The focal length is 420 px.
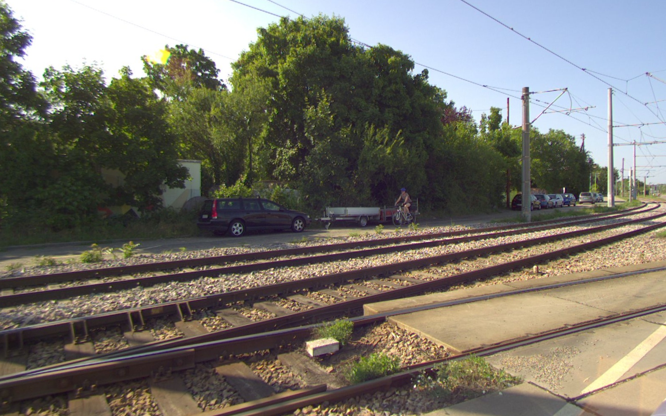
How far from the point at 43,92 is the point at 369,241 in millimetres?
13830

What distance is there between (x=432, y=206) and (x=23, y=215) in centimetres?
2236

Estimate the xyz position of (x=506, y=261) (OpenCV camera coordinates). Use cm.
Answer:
(407, 121, 991)

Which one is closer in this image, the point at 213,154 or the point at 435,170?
the point at 213,154

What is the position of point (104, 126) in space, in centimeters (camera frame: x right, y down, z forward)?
(-866, -297, 1612)

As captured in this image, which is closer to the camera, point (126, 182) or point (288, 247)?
point (288, 247)

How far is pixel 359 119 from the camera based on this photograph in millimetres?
24014

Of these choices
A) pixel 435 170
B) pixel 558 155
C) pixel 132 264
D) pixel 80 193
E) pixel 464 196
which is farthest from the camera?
pixel 558 155

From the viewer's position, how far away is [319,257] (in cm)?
989

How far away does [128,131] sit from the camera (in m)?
17.3

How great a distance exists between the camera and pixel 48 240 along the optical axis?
46.8ft

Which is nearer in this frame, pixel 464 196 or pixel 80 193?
pixel 80 193

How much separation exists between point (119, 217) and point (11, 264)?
269 inches

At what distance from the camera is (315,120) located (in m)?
21.4

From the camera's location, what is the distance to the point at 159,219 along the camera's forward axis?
1772 centimetres

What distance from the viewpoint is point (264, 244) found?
13.6 metres

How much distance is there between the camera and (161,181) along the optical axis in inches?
671

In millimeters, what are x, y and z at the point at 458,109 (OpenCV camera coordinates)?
(11353, -8553, 37826)

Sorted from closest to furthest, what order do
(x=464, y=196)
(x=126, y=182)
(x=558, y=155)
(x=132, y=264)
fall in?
(x=132, y=264) → (x=126, y=182) → (x=464, y=196) → (x=558, y=155)

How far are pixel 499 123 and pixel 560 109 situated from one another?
19071mm

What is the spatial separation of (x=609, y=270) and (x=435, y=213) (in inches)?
804

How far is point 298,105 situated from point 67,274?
18133mm

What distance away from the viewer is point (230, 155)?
71.5 ft
